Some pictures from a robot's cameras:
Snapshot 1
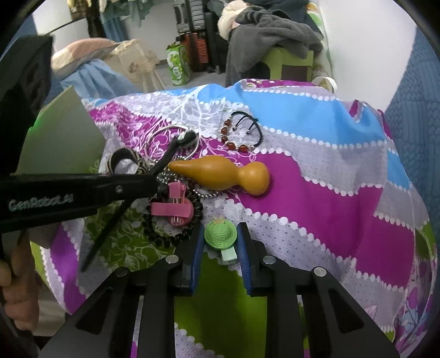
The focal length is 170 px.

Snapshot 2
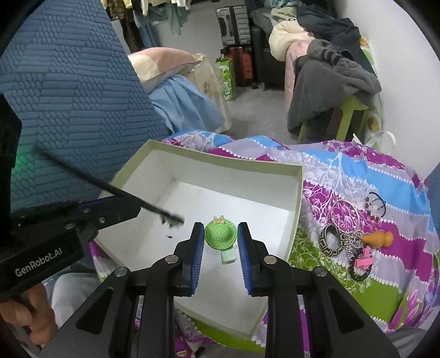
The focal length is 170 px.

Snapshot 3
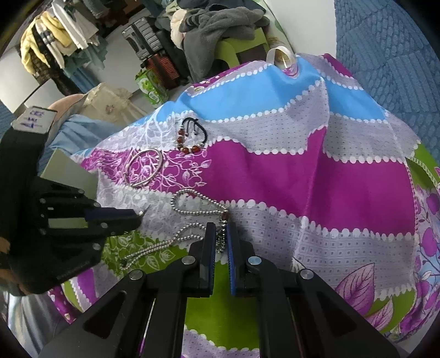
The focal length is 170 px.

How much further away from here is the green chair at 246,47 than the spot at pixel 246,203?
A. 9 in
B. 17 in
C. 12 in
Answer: C
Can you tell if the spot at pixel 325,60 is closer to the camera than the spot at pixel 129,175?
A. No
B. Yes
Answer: B
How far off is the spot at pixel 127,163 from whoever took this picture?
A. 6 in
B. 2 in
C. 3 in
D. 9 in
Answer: D
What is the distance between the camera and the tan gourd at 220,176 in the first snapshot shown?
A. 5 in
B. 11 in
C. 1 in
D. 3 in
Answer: A
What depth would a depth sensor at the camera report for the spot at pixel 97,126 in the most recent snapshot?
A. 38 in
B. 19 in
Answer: B
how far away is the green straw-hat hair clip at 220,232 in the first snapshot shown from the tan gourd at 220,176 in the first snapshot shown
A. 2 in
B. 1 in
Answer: A
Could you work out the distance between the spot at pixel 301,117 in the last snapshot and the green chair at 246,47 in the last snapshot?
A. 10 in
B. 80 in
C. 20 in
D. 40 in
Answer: C
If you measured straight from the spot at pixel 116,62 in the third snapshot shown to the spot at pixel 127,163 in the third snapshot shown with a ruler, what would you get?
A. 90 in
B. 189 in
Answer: A
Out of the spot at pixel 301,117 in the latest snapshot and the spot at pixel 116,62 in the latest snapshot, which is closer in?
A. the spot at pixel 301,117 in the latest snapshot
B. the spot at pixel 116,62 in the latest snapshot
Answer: A
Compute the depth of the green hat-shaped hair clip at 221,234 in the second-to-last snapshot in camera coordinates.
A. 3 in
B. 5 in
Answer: B
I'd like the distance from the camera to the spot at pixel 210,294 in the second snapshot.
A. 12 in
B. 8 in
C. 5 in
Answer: B
